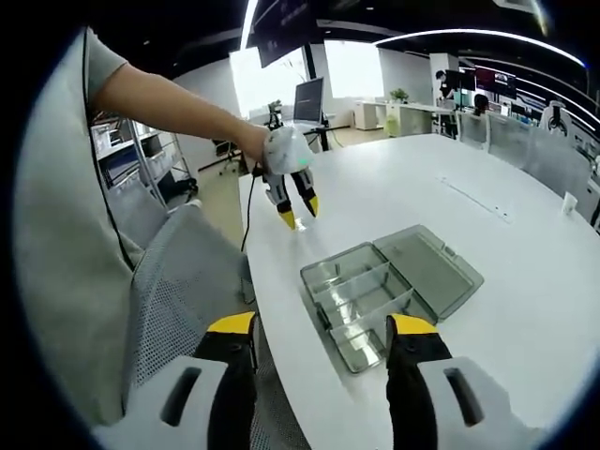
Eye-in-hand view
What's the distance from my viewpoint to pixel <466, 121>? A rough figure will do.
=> 137 cm
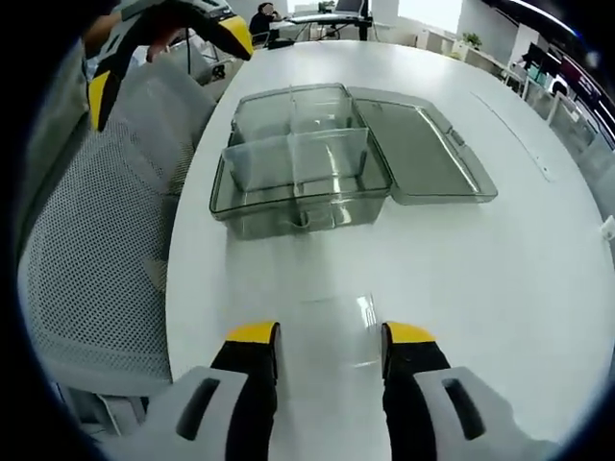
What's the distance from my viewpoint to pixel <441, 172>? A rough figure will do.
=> 16 cm
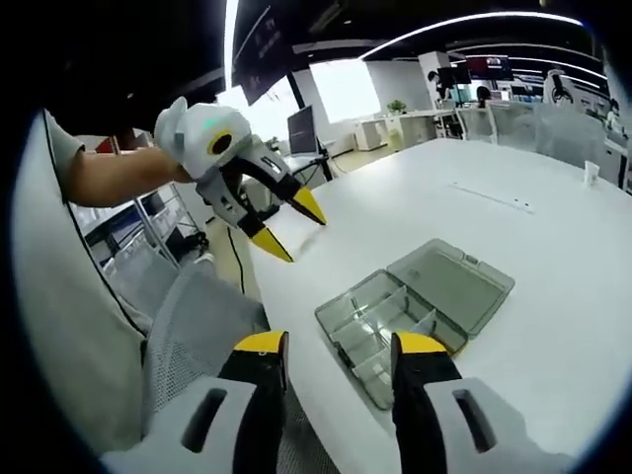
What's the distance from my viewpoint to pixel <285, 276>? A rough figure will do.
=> 44 cm
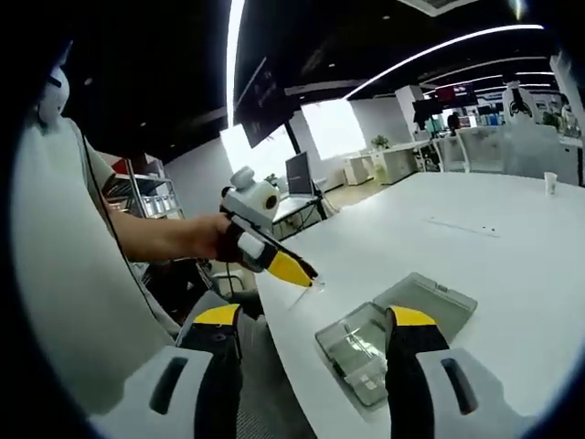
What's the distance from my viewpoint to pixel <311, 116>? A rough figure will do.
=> 434 cm
